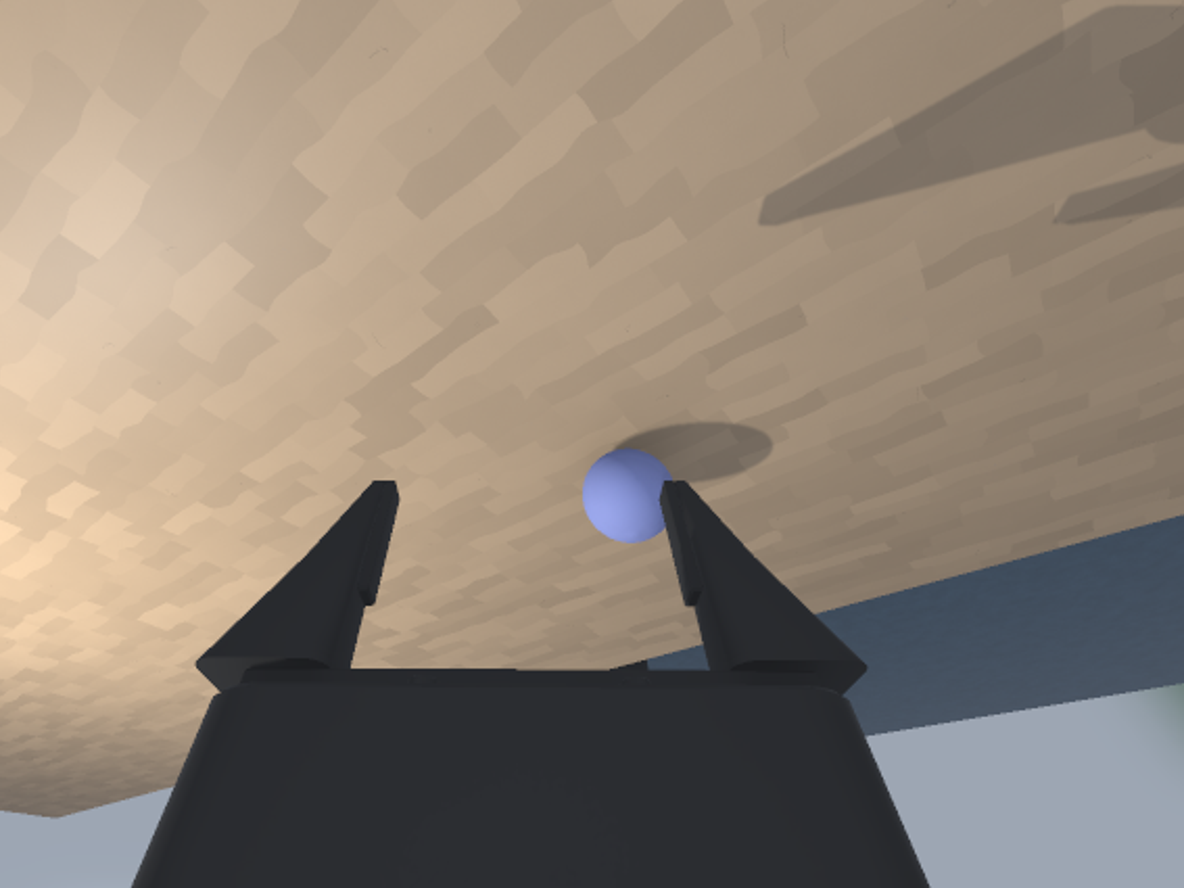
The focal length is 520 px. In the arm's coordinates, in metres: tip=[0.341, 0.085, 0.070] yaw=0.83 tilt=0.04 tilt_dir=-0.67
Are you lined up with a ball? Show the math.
Ball: at (625, 496)
Going straight down, the gripper lands at: (528, 314)
Gap right in the picture: about 0.038 m
Gap up in the picture: about -0.065 m
Picture right, in the arm's axes = (cos(yaw), sin(yaw)) = (cos(0.83), sin(0.83)) = (0.675, 0.738)
Picture up, in the arm's axes = (-sin(yaw), cos(yaw)) = (-0.738, 0.675)
Move = gap right * picture right + gap up * picture up = 0.038 * (0.675, 0.738) + (-0.065) * (-0.738, 0.675) = (0.074, -0.016) m
Goal = tip + move = (0.341, 0.085) + (0.074, -0.016) = (0.415, 0.069) m
Length of the move = sqrt(0.074^2 + (-0.016)^2) = 0.076 m
Lined up (within 0.02 m)? 0.076 >= 0.02, so no
